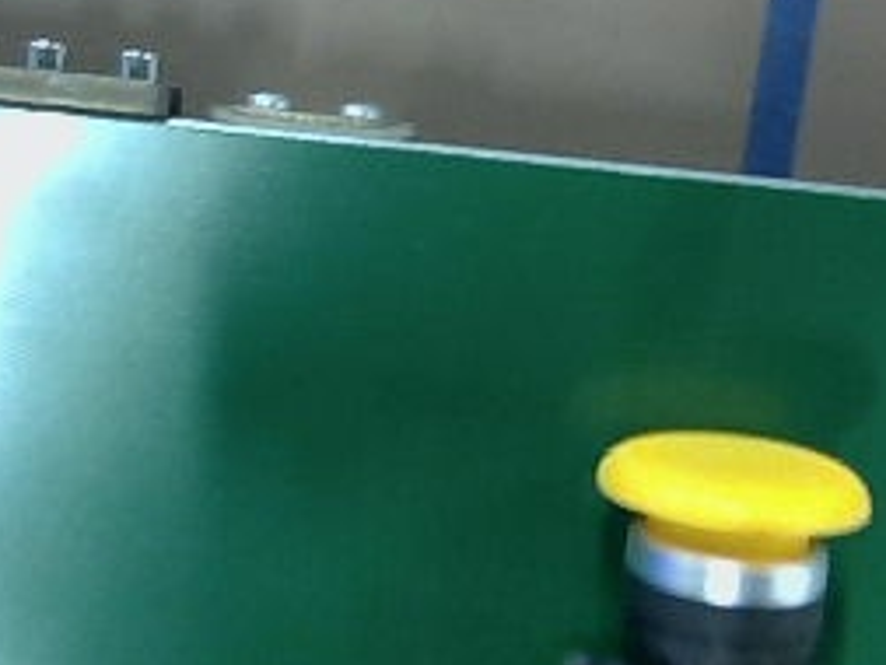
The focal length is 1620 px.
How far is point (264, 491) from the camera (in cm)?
26.1
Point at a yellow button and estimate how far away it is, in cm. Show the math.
Location: (737, 495)
Edge pixels: (598, 466), (865, 523)
Apparent span = √((865 − 598)² + (523 − 466)²) = 273 px
Actual span ≈ 4.2 cm
Depth = focal length × actual span / apparent span = 1620 × 4.2 / 273 = 24.9 cm
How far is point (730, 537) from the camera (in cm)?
24.8
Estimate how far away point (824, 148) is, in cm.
32.0
